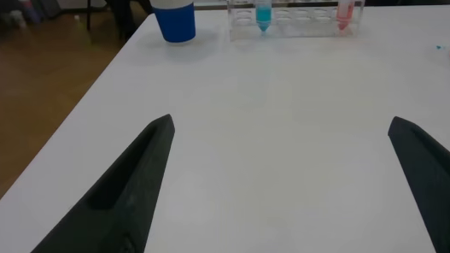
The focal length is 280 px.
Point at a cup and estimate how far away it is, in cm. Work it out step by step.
Location: (174, 12)
Endpoints: (155, 13), (194, 11)
Span in the image = sqrt((194 - 155)^2 + (13 - 11)^2) = 39 px
Real span ≈ 6.3 cm
Depth = focal length * real span / span in the image = 280 * 6.3 / 39 = 45.2 cm
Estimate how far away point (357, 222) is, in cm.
24.3
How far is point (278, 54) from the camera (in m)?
0.467
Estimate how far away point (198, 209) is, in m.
0.255
